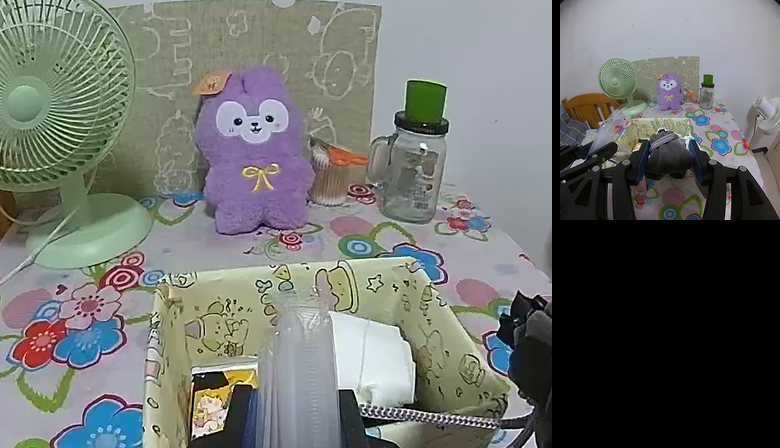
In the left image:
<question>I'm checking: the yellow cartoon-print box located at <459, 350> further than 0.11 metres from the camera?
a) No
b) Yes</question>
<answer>b</answer>
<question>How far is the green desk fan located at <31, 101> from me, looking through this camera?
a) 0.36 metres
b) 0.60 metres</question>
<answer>a</answer>
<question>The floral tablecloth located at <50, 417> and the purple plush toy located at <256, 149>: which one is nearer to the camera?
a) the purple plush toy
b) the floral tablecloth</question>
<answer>b</answer>
